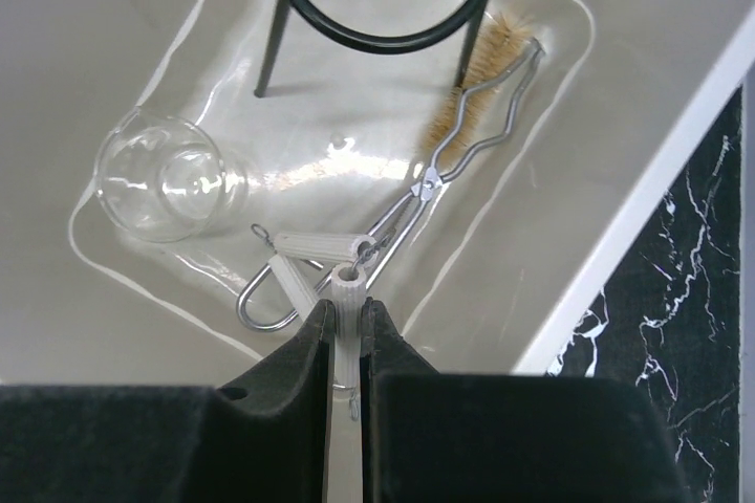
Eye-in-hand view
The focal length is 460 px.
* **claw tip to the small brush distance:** 21.0 centimetres
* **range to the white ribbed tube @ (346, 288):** 13.5 centimetres
